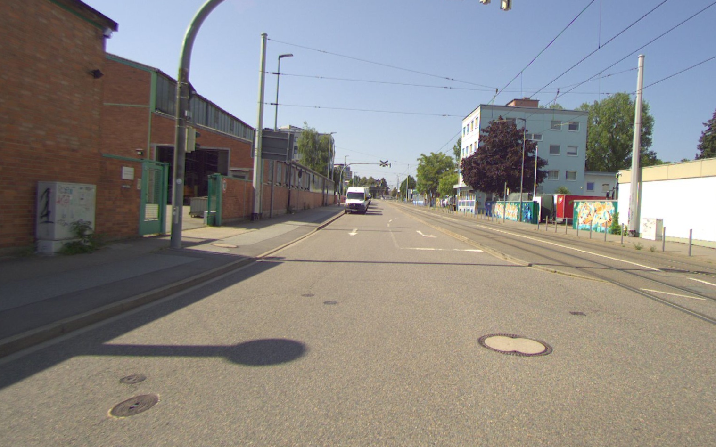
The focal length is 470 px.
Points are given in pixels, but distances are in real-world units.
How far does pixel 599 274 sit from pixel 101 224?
1146 cm

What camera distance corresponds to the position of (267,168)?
91.5 feet

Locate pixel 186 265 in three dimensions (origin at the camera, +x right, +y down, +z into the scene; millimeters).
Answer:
(-3320, 787, 9360)

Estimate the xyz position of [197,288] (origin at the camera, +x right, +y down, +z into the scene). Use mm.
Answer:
(-2605, 1024, 7843)

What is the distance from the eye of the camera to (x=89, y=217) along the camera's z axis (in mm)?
10413

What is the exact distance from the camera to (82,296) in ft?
21.0

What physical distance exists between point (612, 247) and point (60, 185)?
17.4m

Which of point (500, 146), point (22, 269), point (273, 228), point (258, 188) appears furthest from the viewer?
point (500, 146)

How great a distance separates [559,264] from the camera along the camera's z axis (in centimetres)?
1111

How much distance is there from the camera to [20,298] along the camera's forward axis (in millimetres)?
6077

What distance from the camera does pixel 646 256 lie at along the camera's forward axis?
1413cm

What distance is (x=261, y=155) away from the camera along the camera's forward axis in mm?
24093

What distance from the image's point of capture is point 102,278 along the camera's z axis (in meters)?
7.60

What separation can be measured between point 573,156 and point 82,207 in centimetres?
6338

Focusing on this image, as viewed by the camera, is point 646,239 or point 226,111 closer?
point 646,239

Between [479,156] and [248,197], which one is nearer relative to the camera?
[248,197]

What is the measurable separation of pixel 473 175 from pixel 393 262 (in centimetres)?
4297

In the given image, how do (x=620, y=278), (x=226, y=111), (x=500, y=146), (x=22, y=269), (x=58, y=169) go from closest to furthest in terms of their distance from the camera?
1. (x=22, y=269)
2. (x=620, y=278)
3. (x=58, y=169)
4. (x=226, y=111)
5. (x=500, y=146)

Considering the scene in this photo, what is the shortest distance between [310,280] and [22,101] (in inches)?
247

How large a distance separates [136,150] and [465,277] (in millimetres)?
23098

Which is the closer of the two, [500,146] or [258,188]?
[258,188]

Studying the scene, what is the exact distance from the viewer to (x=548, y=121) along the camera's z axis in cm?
6202

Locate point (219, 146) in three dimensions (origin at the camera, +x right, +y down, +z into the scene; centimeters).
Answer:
(-769, -418, 2652)
